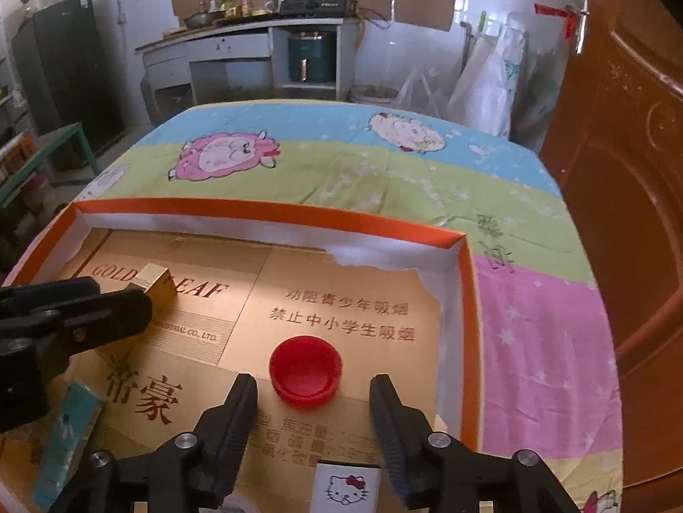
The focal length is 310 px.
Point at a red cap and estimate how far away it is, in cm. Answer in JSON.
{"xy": [305, 370], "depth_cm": 13.2}
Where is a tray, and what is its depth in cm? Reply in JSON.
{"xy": [467, 320], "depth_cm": 12.6}
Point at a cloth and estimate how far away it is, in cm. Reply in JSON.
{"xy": [544, 340], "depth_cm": 14.7}
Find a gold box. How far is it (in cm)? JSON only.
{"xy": [156, 281], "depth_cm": 14.9}
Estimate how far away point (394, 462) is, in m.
0.079
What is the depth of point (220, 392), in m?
0.130
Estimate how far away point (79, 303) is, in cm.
8.4
